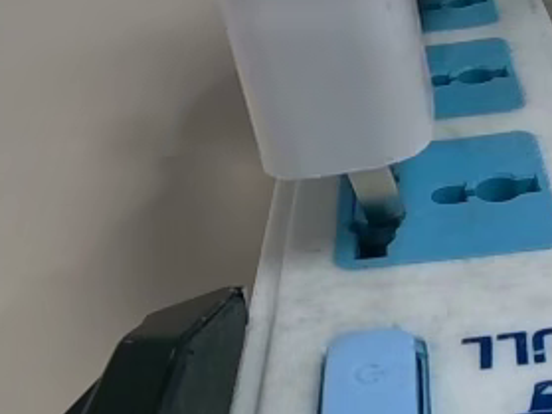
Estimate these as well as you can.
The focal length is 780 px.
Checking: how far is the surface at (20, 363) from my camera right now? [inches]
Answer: 6.4 inches.
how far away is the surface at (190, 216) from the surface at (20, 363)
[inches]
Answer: 2.1 inches.
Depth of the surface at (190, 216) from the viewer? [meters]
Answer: 0.194 meters.
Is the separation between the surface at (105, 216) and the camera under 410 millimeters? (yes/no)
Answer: Yes.
